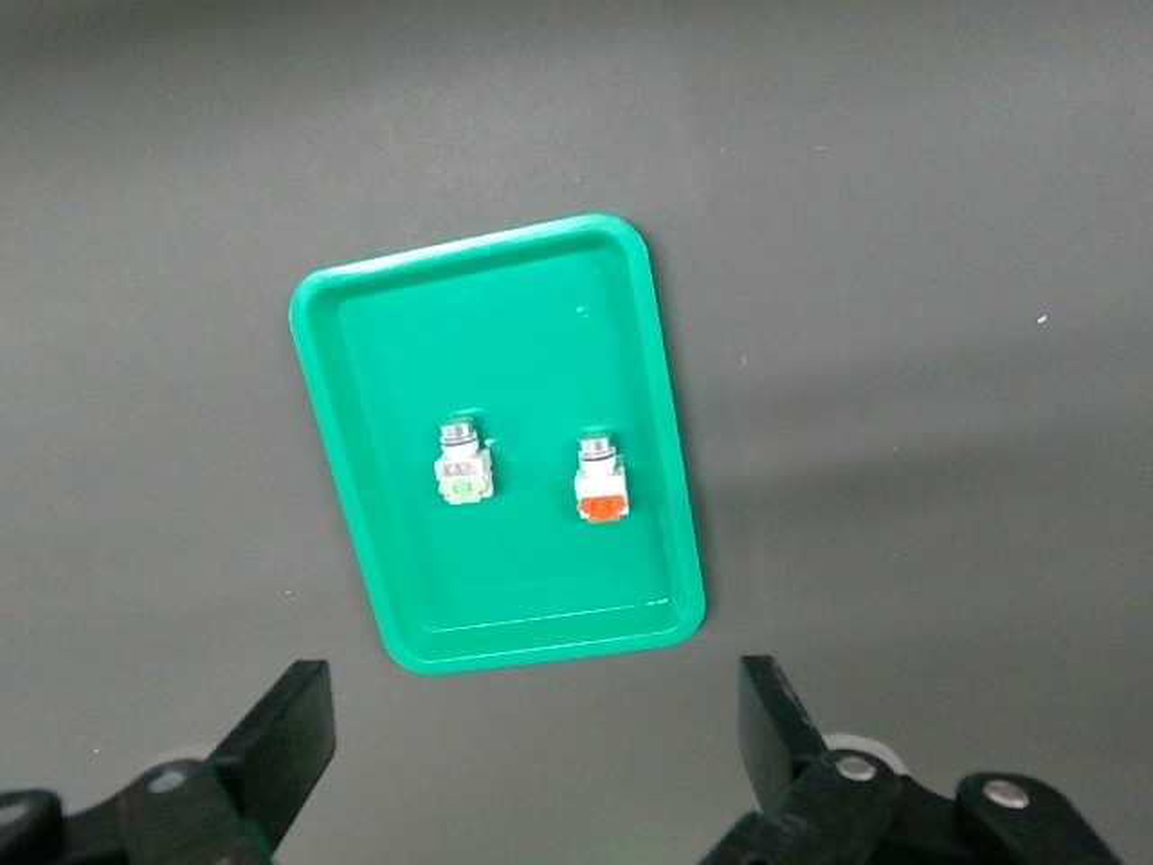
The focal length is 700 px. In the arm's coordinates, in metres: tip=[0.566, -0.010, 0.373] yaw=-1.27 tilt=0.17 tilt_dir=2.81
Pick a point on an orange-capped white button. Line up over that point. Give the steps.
Orange-capped white button: pixel (599, 480)
Spot straight below the gripper: (619, 409)
Offset right in the image ≈ -0.014 m
Offset up in the image ≈ -0.048 m
Image right, in the arm's axes = (cos(yaw), sin(yaw)) = (cos(-1.27), sin(-1.27)) = (0.296, -0.955)
Image up, in the arm's axes = (-sin(yaw), cos(yaw)) = (0.955, 0.296)
Move = offset right · image right + offset up · image up = -0.014 · (0.296, -0.955) + (-0.048) · (0.955, 0.296) = (-0.050, -0.001) m
Goal = tip + move = (0.566, -0.010) + (-0.050, -0.001) = (0.516, -0.011) m
Length of the move = √((-0.050)² + (-0.001)²) = 0.050 m
Lined up already (within 0.02 m)? 0.050 ≥ 0.02, so no
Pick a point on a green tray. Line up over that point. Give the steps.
Green tray: pixel (525, 325)
Spot straight below the gripper: (619, 409)
Offset right in the image ≈ -0.069 m
Offset up in the image ≈ 0.063 m
Image right, in the arm's axes = (cos(yaw), sin(yaw)) = (cos(-1.27), sin(-1.27)) = (0.296, -0.955)
Image up, in the arm's axes = (-sin(yaw), cos(yaw)) = (0.955, 0.296)
Move = offset right · image right + offset up · image up = -0.069 · (0.296, -0.955) + 0.063 · (0.955, 0.296) = (0.040, 0.085) m
Goal = tip + move = (0.566, -0.010) + (0.040, 0.085) = (0.606, 0.075) m
Length of the move = √(0.040² + 0.085²) = 0.094 m
Lined up already (within 0.02 m)? 0.094 ≥ 0.02, so no
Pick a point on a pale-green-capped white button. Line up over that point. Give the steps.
Pale-green-capped white button: pixel (463, 465)
Spot straight below the gripper: (619, 409)
Offset right in the image ≈ -0.114 m
Offset up in the image ≈ -0.038 m
Image right, in the arm's axes = (cos(yaw), sin(yaw)) = (cos(-1.27), sin(-1.27)) = (0.296, -0.955)
Image up, in the arm's axes = (-sin(yaw), cos(yaw)) = (0.955, 0.296)
Move = offset right · image right + offset up · image up = -0.114 · (0.296, -0.955) + (-0.038) · (0.955, 0.296) = (-0.070, 0.098) m
Goal = tip + move = (0.566, -0.010) + (-0.070, 0.098) = (0.496, 0.088) m
Length of the move = √((-0.070)² + 0.098²) = 0.120 m
Lined up already (within 0.02 m)? 0.120 ≥ 0.02, so no
